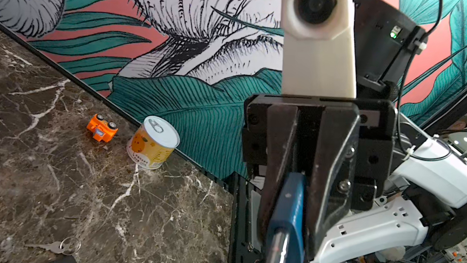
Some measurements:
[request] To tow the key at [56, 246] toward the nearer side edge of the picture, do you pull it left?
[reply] yes
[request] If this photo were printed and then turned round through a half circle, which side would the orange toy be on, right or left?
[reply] right
